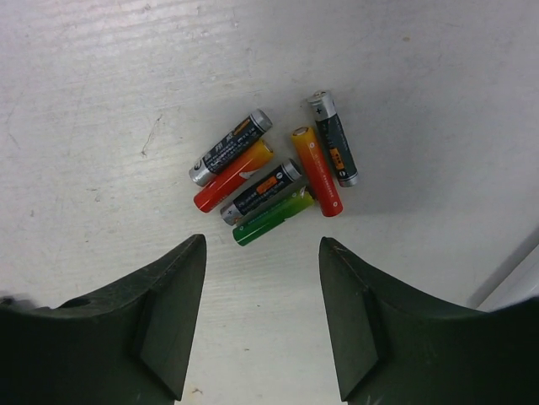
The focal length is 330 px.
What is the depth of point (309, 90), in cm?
13.5
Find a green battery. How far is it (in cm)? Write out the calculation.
Location: (292, 204)
Opposite edges: (235, 239), (309, 194)
Size in pixels = sqrt((309 - 235)**2 + (239 - 194)**2) = 87 px
Actual size ~ 4.2 cm
Depth = focal length * actual size / size in pixels = 330 * 4.2 / 87 = 15.9 cm
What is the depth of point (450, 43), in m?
0.126
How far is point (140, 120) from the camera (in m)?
0.141
